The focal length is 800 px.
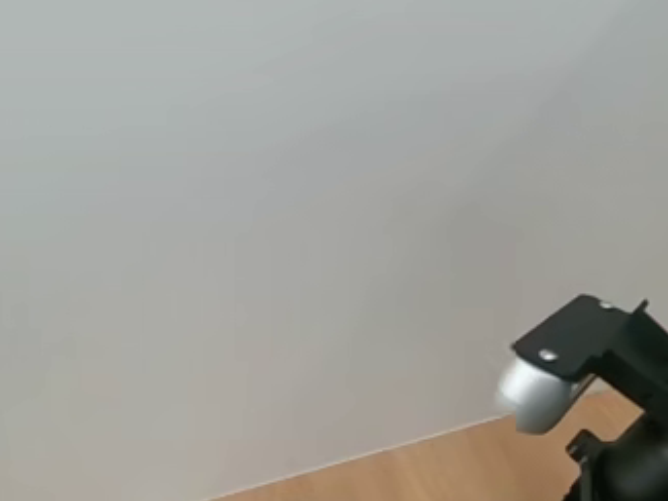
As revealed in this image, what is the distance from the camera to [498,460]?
60.4 cm

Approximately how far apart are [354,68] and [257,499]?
34.5 cm

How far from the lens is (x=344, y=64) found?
517 mm

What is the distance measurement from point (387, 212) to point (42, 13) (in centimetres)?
24.4

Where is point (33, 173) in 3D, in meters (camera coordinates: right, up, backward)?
(-0.187, 0.047, -0.524)

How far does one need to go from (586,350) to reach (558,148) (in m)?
0.288

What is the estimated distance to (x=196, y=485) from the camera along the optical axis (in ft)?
2.119

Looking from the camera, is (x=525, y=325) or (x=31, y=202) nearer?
(x=31, y=202)

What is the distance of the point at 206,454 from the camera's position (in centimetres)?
63.4

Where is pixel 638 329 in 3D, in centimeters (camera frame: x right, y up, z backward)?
(12.8, -3.3, -32.7)

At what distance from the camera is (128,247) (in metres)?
0.552

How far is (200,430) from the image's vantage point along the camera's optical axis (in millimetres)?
623

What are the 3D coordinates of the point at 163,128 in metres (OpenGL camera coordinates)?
(-0.106, 0.075, -0.522)

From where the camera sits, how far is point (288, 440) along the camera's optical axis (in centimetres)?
63.7

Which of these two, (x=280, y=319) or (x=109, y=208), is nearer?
(x=109, y=208)

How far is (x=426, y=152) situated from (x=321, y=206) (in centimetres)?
8.0

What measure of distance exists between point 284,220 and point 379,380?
15.5 cm

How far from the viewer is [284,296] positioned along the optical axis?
58.3cm

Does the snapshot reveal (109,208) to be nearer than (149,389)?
Yes

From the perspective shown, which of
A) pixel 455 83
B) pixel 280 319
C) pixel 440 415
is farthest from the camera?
pixel 440 415

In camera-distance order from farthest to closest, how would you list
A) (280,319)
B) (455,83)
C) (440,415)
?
(440,415) → (280,319) → (455,83)

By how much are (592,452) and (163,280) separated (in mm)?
335

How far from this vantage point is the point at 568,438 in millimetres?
608
